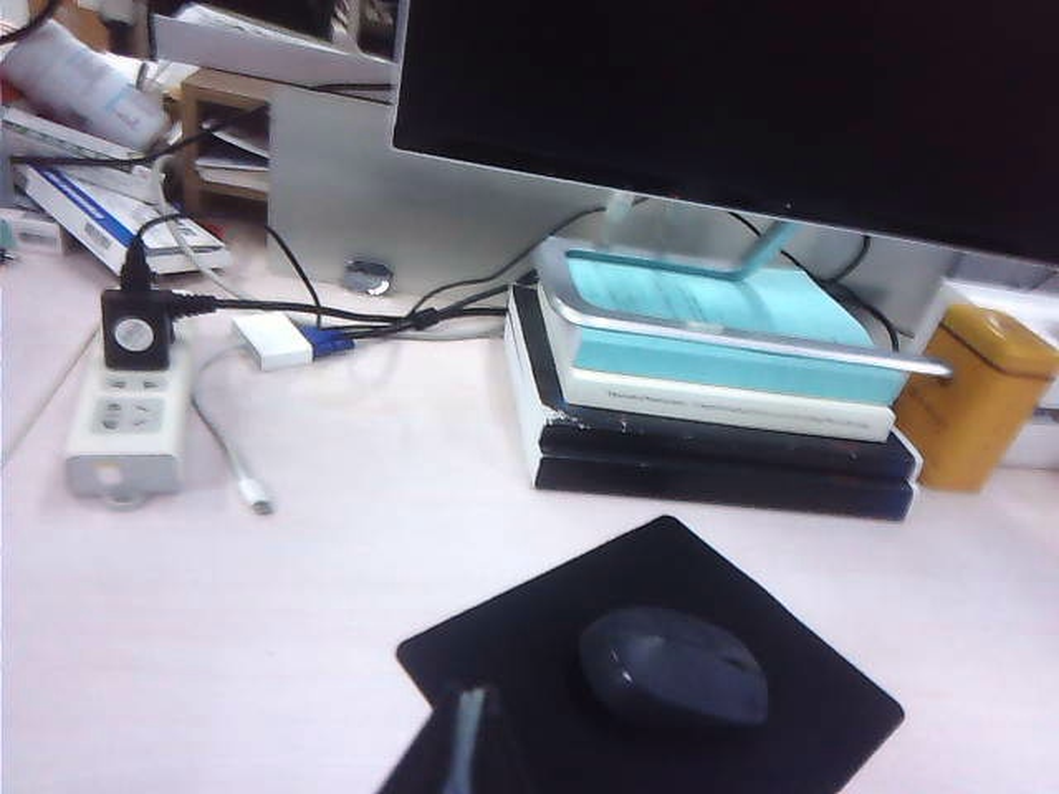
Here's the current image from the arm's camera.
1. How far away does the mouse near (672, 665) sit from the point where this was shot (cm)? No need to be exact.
36
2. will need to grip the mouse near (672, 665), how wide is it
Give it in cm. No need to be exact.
6
